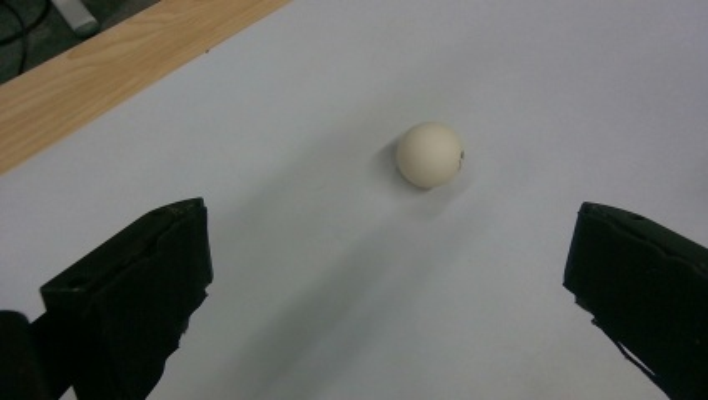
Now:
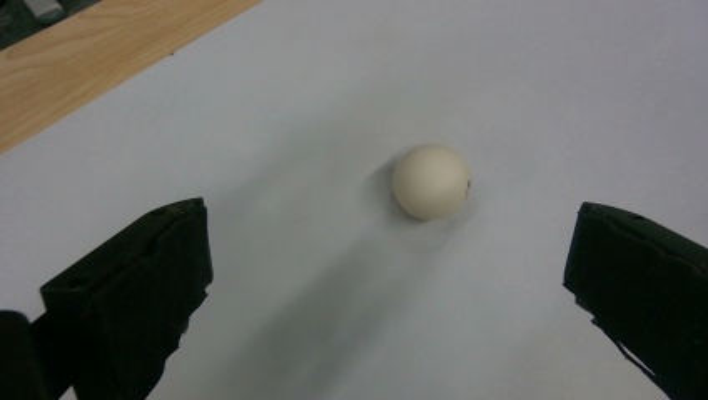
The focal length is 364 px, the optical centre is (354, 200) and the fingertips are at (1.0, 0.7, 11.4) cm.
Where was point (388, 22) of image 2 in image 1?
[396, 21]
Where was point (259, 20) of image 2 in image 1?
[283, 21]
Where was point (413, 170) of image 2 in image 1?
[412, 145]
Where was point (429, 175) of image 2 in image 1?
[426, 148]
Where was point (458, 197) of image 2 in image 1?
[452, 167]
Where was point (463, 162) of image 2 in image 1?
[457, 137]
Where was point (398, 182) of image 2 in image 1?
[400, 156]
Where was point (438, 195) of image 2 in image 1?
[434, 165]
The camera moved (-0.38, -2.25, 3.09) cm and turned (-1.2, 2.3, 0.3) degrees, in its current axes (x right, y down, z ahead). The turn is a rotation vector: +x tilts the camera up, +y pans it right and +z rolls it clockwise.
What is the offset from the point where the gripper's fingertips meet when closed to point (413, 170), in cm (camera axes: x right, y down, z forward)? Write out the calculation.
Match in image 1: (412, 145)
Lens distortion: small
Without the rotation = (412, 145) rotated by (1.2, -2.3, -0.3) degrees = (397, 137)
Shift in y = 137 − 170 = -33 px
Pixels from centre = 137 − 200 = -63 px
Depth = (focal length × move down − pixels from centre × move ahead) / shift = (364 × (-2.25) − (-63) × 3.09) / (-33) = (-819 − (-194.67)) / (-33) = -624.33 / (-33) = 18.9 cm
Right of the camera = (x − centre x) × depth / focal length = (413 − 354) × 18.9 / 364 = 3.1 cm
Down from the camera = (y − centre y) × depth / focal length = (170 − 200) × 18.9 / 364 = -1.6 cm
From the fingertips = (right, down, depth) − fingertips = (3.1, -1.6, 18.9) − (1.0, 0.7, 11.4) = (2.1, -2.3, 7.5) cm
Would closing now pinch that exact spot? no
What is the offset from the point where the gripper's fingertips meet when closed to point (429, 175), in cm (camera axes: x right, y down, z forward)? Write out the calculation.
Match in image 1: (426, 148)
Lens distortion: small
Without the rotation = (426, 148) rotated by (1.2, -2.3, -0.3) degrees = (411, 140)
Shift in y = 140 − 175 = -35 px
Pixels from centre = 140 − 200 = -60 px
Depth = (focal length × move down − pixels from centre × move ahead) / shift = (364 × (-2.25) − (-60) × 3.09) / (-35) = (-819 − (-185.4)) / (-35) = -633.6 / (-35) = 18.1 cm
Right of the camera = (x − centre x) × depth / focal length = (429 − 354) × 18.1 / 364 = 3.7 cm
Down from the camera = (y − centre y) × depth / focal length = (175 − 200) × 18.1 / 364 = -1.2 cm
From the fingertips = (right, down, depth) − fingertips = (3.7, -1.2, 18.1) − (1.0, 0.7, 11.4) = (2.7, -1.9, 6.7) cm
Would closing now pinch that exact spot? no
